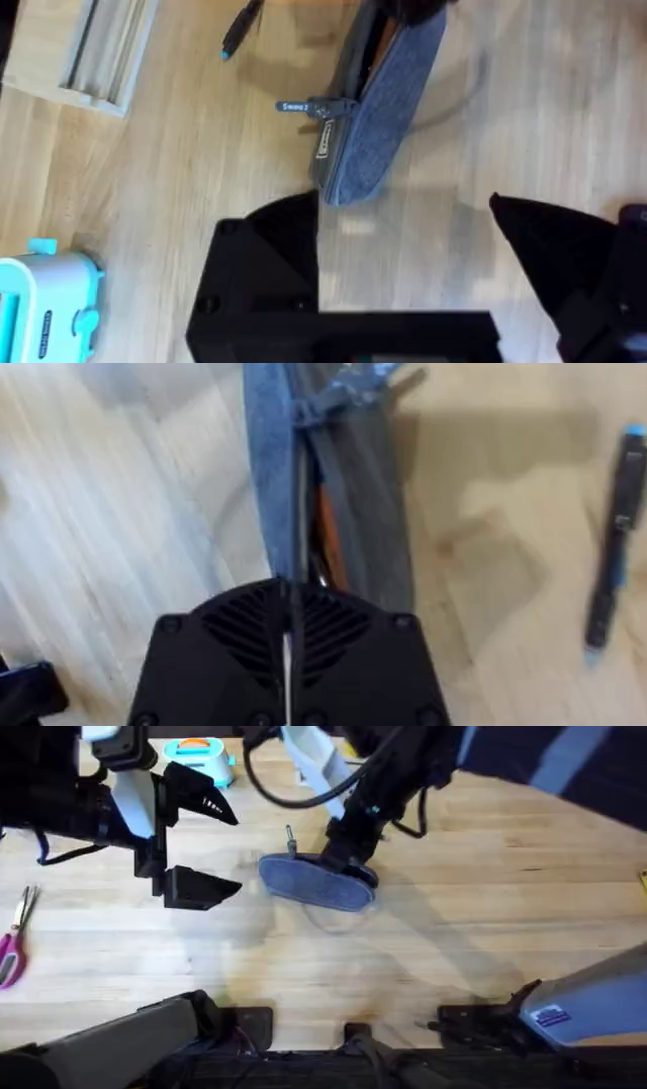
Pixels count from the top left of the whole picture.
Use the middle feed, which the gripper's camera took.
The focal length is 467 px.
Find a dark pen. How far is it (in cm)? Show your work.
Pixel: (618, 535)
Opposite edges: (596, 661), (640, 426)
Apparent size = √((640 − 596)² + (661 − 426)²) = 239 px
Real size ≈ 14.6 cm
Distance = focal length × real size / apparent size = 467 × 14.6 / 239 = 28.5 cm
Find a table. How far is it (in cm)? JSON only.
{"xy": [126, 535], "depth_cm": 34.0}
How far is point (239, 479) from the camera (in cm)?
31.5
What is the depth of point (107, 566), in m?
0.35
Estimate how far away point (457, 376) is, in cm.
27.7
